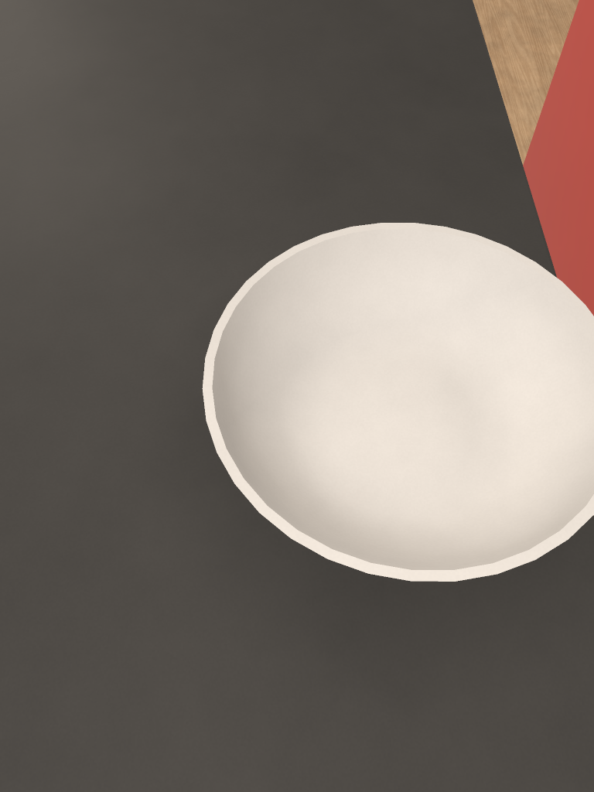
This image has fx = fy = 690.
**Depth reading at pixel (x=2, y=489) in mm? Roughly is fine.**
Pixel (x=2, y=489) sits about 230 millimeters away.

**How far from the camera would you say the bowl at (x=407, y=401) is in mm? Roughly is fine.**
Estimated at 243 millimeters.

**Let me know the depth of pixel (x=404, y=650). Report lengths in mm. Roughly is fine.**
203 millimeters.

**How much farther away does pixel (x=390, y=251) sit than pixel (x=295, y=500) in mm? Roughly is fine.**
The gap is 38 millimeters.

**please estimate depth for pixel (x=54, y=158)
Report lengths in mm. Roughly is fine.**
I'd say 316 millimeters.

